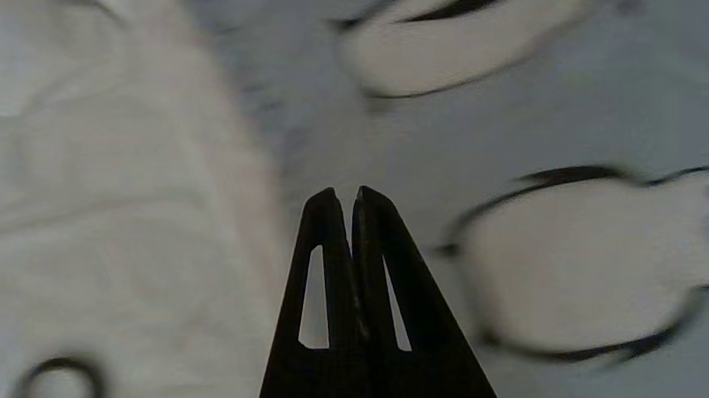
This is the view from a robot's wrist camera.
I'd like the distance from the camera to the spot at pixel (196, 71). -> 38.2 centimeters
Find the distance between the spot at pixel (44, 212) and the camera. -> 36.9 centimeters
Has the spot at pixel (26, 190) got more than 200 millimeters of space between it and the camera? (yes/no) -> yes
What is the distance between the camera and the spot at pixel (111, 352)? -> 32.2 centimeters
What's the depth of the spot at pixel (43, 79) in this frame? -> 41.8 centimeters
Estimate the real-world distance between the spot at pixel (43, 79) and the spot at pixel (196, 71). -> 15.7 centimeters
